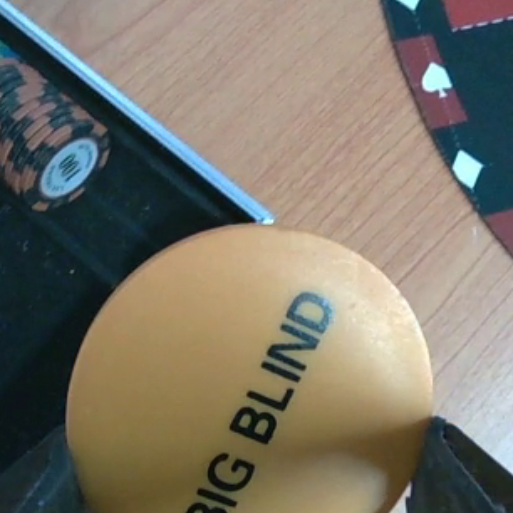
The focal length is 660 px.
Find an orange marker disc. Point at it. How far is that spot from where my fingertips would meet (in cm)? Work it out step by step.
Where the fingertips would meet: at (251, 466), depth ≈ 9.5 cm
Orange marker disc: at (253, 388), depth ≈ 8.4 cm
Ahead = object depth - fingertip depth = 8.4 - 9.5 = -1.1 cm
Right of the fingertips ≈ 0.0 cm
Down from the fingertips ≈ -1.4 cm
Straight-line distance = √(ahead² + right² + down²) = √((-1.1)² + 0.0² + (-1.4)²) = 1.8 cm
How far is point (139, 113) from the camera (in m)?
0.241
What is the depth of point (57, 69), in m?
0.244
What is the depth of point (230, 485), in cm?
8.5
